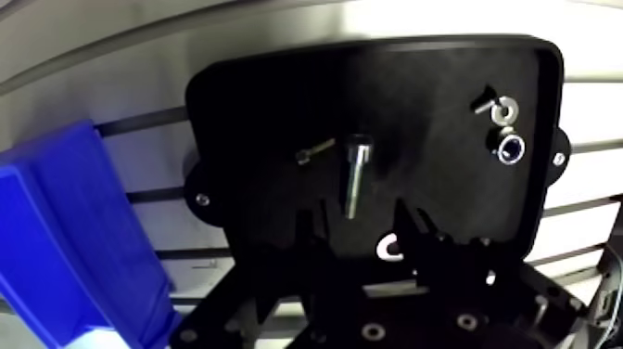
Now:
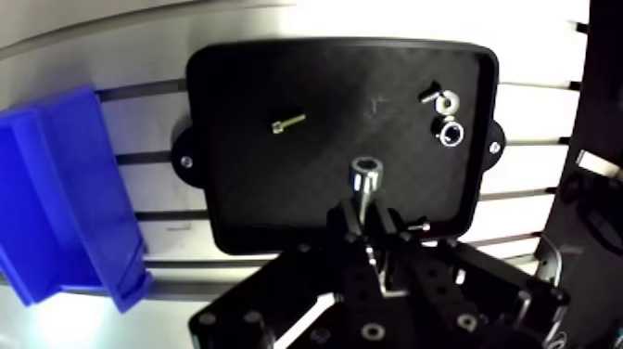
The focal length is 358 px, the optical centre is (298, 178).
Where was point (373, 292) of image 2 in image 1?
on the gripper
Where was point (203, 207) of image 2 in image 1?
[225, 245]
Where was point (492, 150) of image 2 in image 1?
[556, 163]
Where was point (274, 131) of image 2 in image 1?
[300, 162]
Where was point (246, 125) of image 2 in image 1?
[266, 155]
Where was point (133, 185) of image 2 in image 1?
[150, 223]
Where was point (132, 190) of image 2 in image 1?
[149, 229]
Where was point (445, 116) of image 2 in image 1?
[502, 127]
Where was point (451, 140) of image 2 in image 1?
[510, 156]
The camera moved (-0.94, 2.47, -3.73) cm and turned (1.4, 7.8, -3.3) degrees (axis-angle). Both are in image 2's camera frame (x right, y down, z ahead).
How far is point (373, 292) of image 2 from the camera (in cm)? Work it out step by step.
Match in image 1: it moves with the camera, so can't triangulate
Depth ≈ 9.8 cm
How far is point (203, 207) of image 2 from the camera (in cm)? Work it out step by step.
Match in image 1: (225, 245)
Lens distortion: small
Corrected for the turn = (225, 245) rotated by (-1.4, -7.8, 3.3) degrees = (168, 251)
Parallax in y = 251 − 207 = 44 px
Pixels from centre = 251 − 178 = 73 px
Depth = (focal length × move down − pixels from centre × move ahead) / parallax = (358 × 2.47 − 73 × (-3.73)) / 44 = (884.26 − (-272.29)) / 44 = 1156.55 / 44 = 26.3 cm
